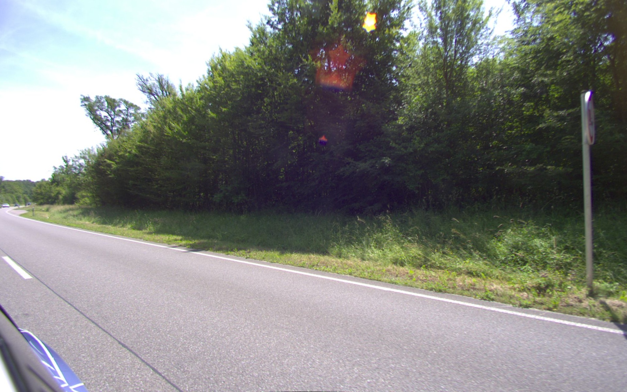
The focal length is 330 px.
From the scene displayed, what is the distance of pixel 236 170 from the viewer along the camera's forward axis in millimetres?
21589

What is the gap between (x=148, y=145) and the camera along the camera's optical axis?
27047 mm

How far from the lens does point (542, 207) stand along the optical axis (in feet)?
34.2

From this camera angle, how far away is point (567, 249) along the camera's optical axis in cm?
718

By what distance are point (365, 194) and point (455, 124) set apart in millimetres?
4389

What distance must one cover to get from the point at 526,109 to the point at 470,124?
6.81 ft

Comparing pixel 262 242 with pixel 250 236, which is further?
pixel 250 236

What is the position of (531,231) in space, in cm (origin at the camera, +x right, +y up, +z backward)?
(557, -88, -813)

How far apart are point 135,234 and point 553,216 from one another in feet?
54.6

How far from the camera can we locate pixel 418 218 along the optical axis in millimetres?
10427

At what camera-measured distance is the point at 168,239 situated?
13725 mm

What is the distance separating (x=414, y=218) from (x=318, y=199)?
7178 millimetres

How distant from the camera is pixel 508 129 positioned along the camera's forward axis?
10.9m

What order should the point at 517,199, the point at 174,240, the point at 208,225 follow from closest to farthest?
1. the point at 517,199
2. the point at 174,240
3. the point at 208,225

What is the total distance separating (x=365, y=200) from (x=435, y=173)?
2.98m

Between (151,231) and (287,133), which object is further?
(287,133)

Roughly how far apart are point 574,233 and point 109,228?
21.2 meters

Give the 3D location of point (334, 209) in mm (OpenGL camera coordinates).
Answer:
(1309, -716, -16281)

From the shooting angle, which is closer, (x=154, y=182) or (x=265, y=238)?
(x=265, y=238)

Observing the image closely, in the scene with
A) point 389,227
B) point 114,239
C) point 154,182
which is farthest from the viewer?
point 154,182

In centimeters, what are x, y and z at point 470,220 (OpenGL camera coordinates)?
(526, -79, -1058)

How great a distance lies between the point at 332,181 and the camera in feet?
56.3

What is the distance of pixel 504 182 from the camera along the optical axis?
11614mm
